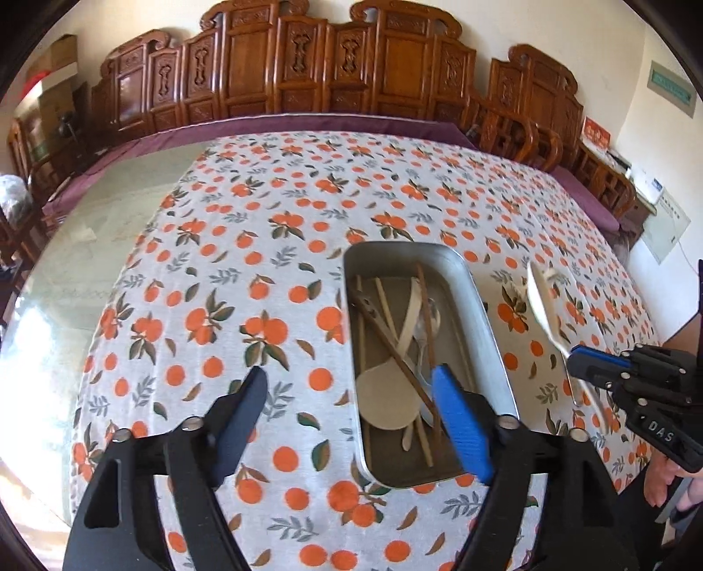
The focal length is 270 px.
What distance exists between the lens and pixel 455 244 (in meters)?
0.35

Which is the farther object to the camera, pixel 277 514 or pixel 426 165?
pixel 426 165

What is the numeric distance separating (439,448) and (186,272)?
12.84 inches

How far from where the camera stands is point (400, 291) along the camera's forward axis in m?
0.28

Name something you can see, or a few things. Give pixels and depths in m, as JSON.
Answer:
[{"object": "tray", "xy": [484, 326], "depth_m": 0.214}, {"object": "spoon", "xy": [545, 303], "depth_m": 0.157}, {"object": "cream rice paddle", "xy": [387, 400], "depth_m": 0.195}]

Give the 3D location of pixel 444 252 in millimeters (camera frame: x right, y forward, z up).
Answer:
(95, 263, 48)

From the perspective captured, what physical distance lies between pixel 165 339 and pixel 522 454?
0.968 feet

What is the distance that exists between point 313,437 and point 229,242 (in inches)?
9.86

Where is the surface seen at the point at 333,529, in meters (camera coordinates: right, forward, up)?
(-0.013, 0.151, -0.177)

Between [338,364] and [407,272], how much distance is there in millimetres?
125

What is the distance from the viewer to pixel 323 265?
303mm

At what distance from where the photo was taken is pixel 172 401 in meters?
0.20

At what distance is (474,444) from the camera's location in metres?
0.07

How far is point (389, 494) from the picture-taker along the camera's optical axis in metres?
0.17

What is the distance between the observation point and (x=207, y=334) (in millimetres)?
239

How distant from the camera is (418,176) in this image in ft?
1.49

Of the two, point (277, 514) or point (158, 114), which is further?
point (158, 114)
